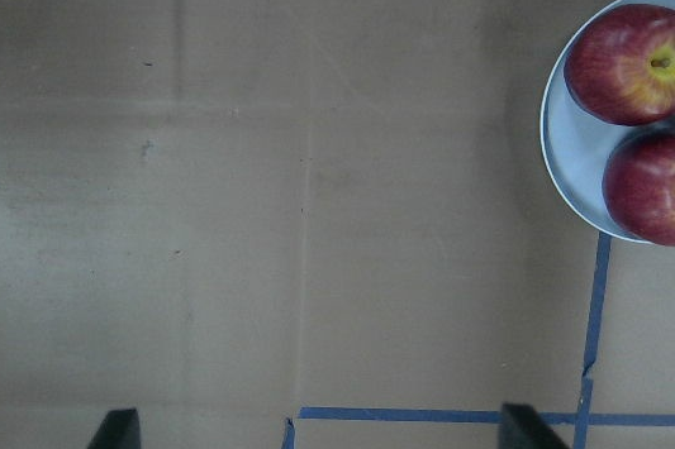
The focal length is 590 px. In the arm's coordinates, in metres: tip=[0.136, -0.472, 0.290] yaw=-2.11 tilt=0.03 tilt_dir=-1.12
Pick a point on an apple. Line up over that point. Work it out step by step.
Apple: pixel (619, 63)
Where the gripper would land: (286, 255)
Offset right in the picture ~ 0.205 m
Offset up in the picture ~ 0.127 m
Picture right, in the arm's axes = (cos(yaw), sin(yaw)) = (cos(-2.11), sin(-2.11)) = (-0.513, -0.858)
Picture up, in the arm's axes = (-sin(yaw), cos(yaw)) = (0.858, -0.513)
Move = offset right * picture right + offset up * picture up = 0.205 * (-0.513, -0.858) + 0.127 * (0.858, -0.513) = (0.004, -0.241) m
New position = tip + move = (0.136, -0.472) + (0.004, -0.241) = (0.140, -0.713) m
Length of the move = sqrt(0.004**2 + (-0.241)**2) = 0.241 m
Lined up already (within 0.02 m)? 0.241 >= 0.02, so no
